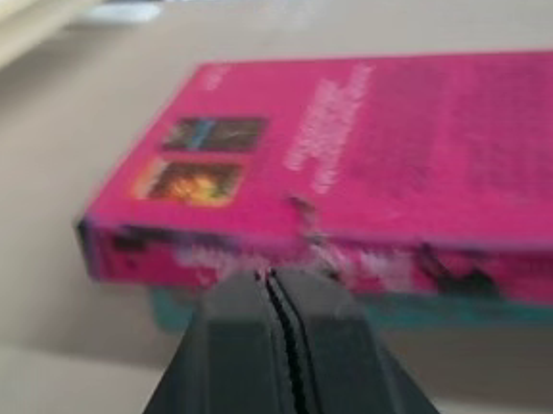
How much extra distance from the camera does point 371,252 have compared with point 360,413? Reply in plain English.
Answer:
My estimate is 18.7 cm.
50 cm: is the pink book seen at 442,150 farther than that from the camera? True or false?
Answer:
false
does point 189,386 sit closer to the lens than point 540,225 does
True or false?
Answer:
true
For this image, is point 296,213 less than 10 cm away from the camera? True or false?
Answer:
false
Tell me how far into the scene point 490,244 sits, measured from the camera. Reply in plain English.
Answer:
24.3 cm from the camera.
